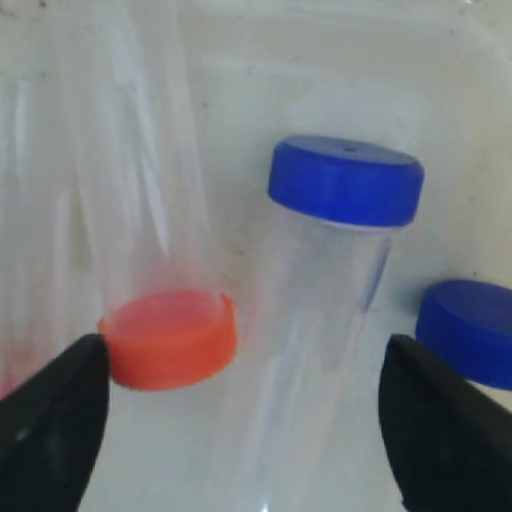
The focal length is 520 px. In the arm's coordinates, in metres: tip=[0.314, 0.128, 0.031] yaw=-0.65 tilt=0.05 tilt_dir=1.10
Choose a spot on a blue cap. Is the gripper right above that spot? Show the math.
Blue cap: pixel (338, 180)
Spot straight below the gripper: (248, 312)
Error right in the image ≈ 0.020 m
Error up in the image ≈ 0.044 m
Image right, in the arm's axes = (cos(yaw), sin(yaw)) = (cos(-0.65), sin(-0.65)) = (0.796, -0.605)
Image up, in the arm's axes = (-sin(yaw), cos(yaw)) = (0.605, 0.796)
Move = error right × image right + error up × image up = 0.020 × (0.796, -0.605) + 0.044 × (0.605, 0.796) = (0.043, 0.023) m
New position = tip + move = (0.314, 0.128) + (0.043, 0.023) = (0.357, 0.151) m
Distance to move = √(0.043² + 0.023²) = 0.049 m
Lined up (within 0.02 m)? 0.049 ≥ 0.02, so no
